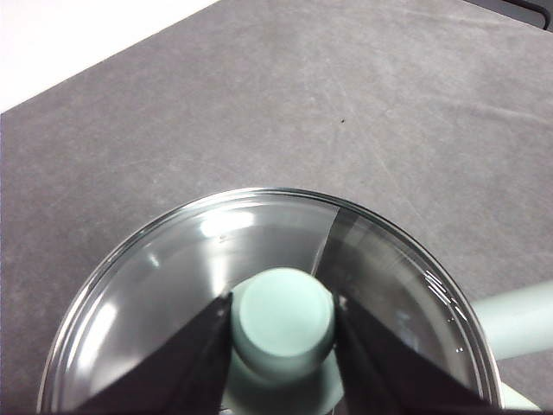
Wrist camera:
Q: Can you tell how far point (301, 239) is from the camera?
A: Around 178 mm.
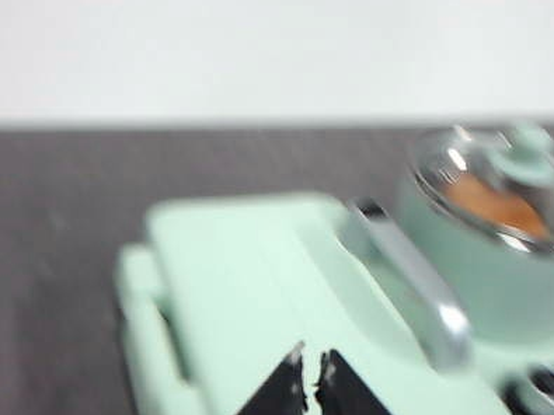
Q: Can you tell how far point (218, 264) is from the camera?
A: Around 428 mm.
